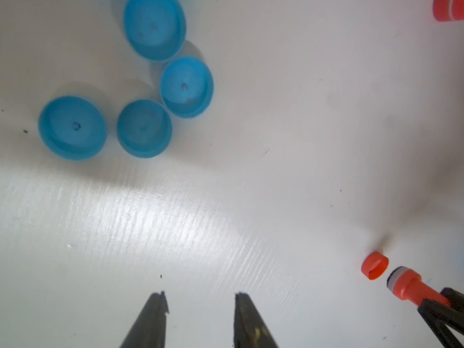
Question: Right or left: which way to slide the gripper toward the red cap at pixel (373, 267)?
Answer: Right

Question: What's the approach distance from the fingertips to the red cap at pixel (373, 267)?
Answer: Approximately 4.0 inches

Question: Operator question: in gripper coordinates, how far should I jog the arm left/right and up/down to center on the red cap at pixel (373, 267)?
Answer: Right: 6.6 inches, down: 3.6 inches

